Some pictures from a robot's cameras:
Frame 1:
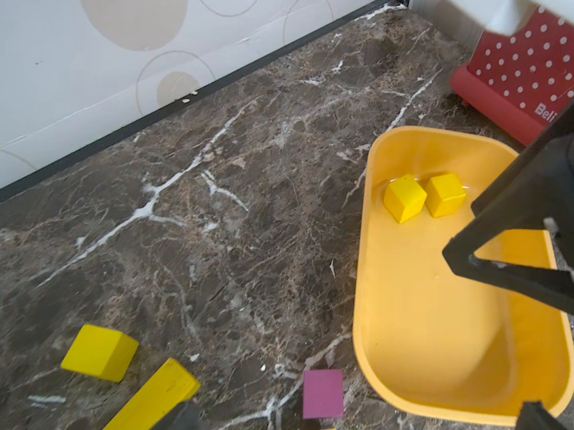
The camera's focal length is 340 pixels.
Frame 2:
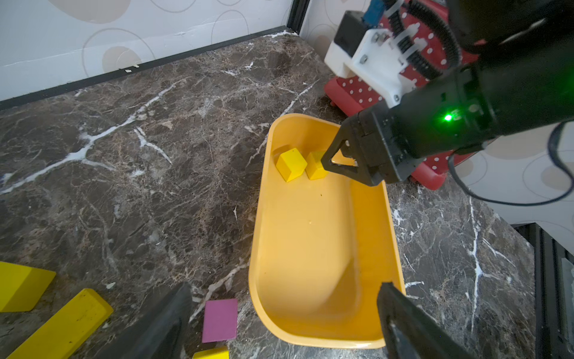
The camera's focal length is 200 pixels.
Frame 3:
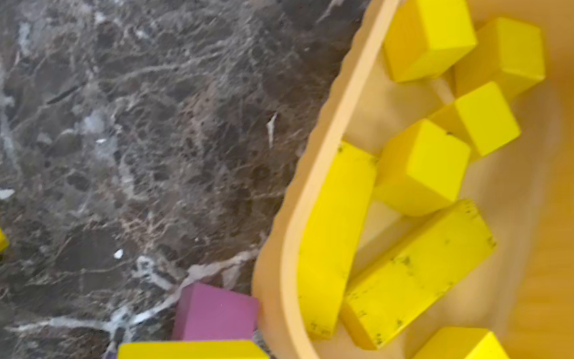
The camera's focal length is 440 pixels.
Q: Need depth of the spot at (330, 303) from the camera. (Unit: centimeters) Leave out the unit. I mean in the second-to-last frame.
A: 24.0
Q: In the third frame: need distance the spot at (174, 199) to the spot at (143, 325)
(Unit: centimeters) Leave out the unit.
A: 5.9
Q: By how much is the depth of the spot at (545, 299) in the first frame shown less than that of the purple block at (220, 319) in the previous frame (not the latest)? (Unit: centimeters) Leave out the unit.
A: 6.4
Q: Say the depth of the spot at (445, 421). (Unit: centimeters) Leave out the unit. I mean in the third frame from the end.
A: 25.0
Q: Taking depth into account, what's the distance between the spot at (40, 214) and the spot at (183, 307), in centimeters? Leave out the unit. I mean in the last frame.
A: 7.6
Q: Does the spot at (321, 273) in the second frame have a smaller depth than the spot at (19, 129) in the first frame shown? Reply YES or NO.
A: YES
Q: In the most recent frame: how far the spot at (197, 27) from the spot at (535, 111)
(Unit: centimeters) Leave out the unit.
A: 21.0
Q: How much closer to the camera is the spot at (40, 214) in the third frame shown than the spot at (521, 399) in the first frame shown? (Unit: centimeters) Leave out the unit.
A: 5.1
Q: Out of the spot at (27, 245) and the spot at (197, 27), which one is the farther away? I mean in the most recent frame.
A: spot at (197, 27)
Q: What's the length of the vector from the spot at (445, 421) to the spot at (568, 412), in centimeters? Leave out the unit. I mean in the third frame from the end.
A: 11.1
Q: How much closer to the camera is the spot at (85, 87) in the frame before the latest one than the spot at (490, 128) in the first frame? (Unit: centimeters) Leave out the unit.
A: 12.9
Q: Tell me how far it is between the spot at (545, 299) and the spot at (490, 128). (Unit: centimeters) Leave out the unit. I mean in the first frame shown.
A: 36.1
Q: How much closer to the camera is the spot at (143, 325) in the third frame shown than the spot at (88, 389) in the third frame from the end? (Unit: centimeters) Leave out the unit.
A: 10.8
